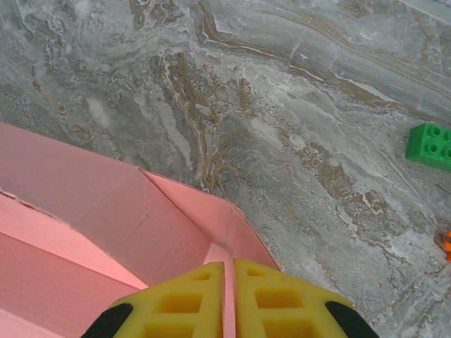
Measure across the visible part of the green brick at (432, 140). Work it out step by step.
Real size ≈ 3.6 cm
Edges: (426, 164), (437, 126)
Size in the image = √((437 - 426)² + (164 - 126)²) = 40 px
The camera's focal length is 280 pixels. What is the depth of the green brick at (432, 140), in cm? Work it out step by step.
Distance = focal length × real size / size in the image = 280 × 3.6 / 40 = 25.2 cm
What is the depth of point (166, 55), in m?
0.27
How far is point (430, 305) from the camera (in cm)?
24.5
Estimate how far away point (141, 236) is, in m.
0.11
